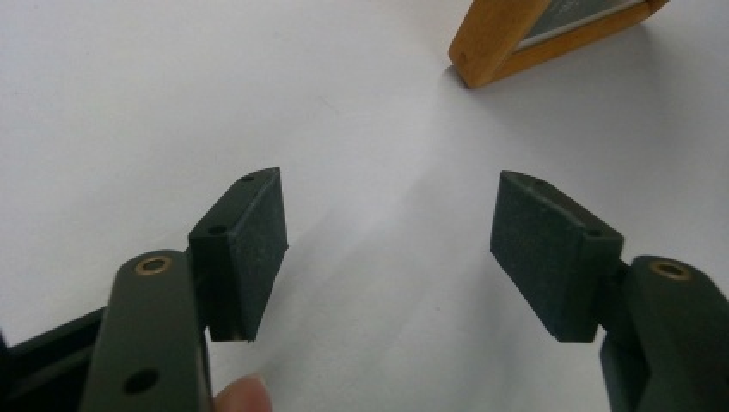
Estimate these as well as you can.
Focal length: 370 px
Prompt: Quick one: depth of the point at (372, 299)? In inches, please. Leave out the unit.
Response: 4.7

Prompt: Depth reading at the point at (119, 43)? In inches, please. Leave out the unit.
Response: 6.3

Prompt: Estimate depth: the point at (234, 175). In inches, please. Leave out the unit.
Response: 5.3

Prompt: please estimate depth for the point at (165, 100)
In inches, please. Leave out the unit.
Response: 5.9

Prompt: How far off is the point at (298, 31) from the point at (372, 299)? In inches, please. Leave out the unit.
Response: 5.1

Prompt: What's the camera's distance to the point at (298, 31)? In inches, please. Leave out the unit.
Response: 6.8

